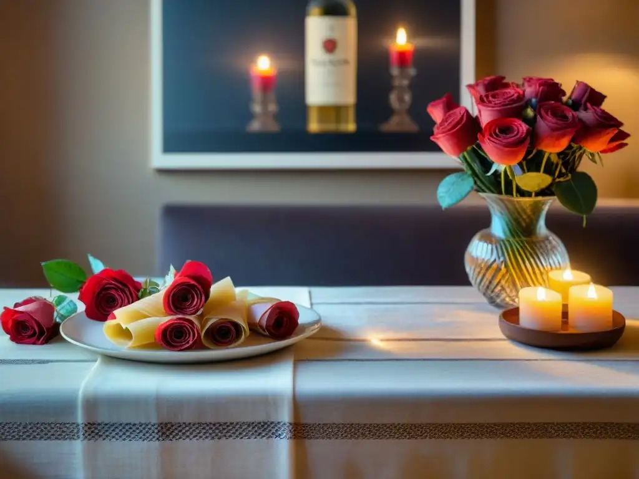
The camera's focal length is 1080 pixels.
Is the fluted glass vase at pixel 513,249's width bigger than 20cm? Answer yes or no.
no
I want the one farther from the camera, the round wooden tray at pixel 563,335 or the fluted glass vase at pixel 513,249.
The fluted glass vase sits farther back.
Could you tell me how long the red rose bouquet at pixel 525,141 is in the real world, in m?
0.24m end to end.
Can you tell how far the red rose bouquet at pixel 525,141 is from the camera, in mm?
It's roughly 1281mm from the lens.
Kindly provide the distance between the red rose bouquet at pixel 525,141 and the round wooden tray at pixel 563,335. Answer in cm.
roughly 24cm
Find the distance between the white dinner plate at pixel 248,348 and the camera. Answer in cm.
I'd estimate 117cm.
